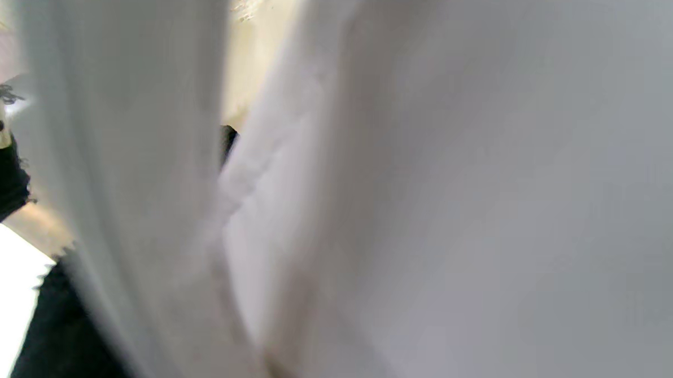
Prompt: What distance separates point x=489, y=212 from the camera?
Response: 11.3 centimetres.

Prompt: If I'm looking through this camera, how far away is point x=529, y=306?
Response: 10.8 centimetres.

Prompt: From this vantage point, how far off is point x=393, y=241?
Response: 12.5 centimetres.

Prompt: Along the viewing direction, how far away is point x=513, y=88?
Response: 11.4 centimetres.

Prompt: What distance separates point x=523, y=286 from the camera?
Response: 10.9 centimetres.

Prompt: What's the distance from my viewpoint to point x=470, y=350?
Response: 11.4 centimetres.

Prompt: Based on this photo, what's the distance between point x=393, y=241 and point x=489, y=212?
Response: 3.7 centimetres.

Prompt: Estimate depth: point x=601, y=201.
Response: 10.3 centimetres.

